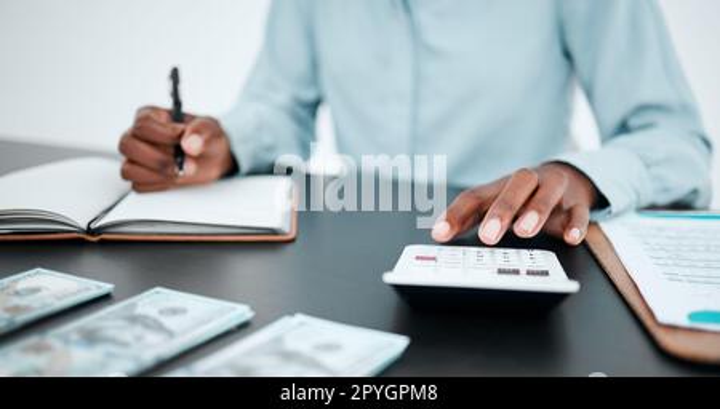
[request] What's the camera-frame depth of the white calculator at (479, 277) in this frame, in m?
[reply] 0.567
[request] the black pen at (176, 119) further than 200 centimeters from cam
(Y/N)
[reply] N
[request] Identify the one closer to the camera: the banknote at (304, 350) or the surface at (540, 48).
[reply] banknote at (304, 350)
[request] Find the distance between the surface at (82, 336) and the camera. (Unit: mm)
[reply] 529
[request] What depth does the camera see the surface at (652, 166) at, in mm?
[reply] 797
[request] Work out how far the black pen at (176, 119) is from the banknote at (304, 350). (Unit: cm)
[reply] 41.0
